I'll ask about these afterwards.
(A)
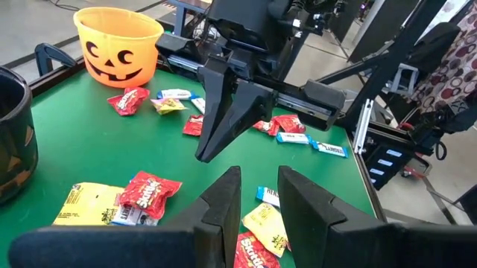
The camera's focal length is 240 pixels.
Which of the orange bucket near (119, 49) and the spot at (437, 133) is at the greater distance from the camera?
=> The spot at (437, 133).
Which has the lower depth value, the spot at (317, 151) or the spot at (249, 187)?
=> The spot at (249, 187).
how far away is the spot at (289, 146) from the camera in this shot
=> About 58.0cm.
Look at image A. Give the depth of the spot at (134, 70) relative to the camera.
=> About 53.7cm.
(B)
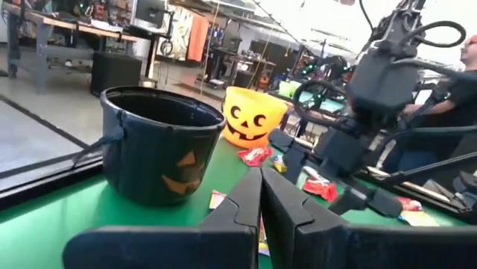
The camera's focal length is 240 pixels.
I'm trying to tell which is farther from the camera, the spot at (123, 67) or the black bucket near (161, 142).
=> The spot at (123, 67).
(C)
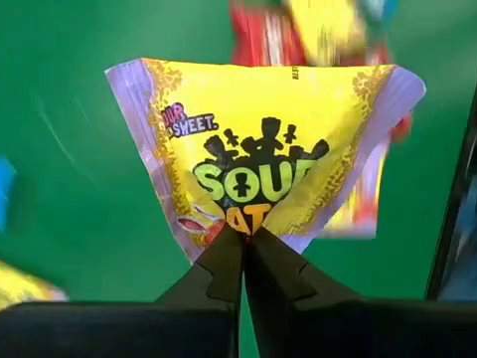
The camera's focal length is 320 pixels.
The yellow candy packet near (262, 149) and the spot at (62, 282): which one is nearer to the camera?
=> The yellow candy packet near (262, 149).
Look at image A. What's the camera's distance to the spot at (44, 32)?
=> About 236.4cm.
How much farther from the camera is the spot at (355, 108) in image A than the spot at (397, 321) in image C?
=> 64.4cm.
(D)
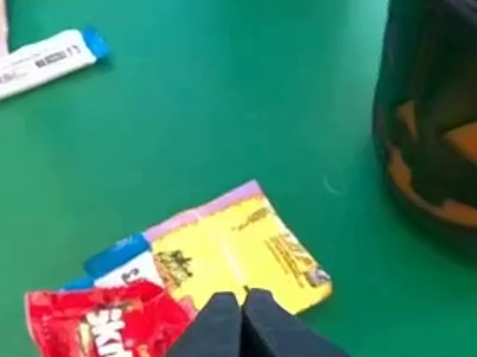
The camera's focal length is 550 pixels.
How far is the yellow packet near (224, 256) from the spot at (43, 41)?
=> About 21.3cm.
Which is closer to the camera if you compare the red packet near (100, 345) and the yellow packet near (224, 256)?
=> The red packet.
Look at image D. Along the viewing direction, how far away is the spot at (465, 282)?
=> About 27.2cm.
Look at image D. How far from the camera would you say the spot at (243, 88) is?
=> About 34.8cm.
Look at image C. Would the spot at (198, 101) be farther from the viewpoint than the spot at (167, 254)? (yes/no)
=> No.
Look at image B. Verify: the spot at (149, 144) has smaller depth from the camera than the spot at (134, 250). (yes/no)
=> No.
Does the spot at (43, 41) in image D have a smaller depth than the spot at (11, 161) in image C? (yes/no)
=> No.
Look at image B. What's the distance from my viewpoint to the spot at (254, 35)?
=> About 451.2cm.
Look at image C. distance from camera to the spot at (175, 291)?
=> About 6.1cm.
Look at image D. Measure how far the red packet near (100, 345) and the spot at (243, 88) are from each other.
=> About 18.8cm.
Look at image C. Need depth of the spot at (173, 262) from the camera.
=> About 20.9cm.
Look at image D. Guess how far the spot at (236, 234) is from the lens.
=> About 27.7cm.
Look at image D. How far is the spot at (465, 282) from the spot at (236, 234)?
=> About 11.4cm.
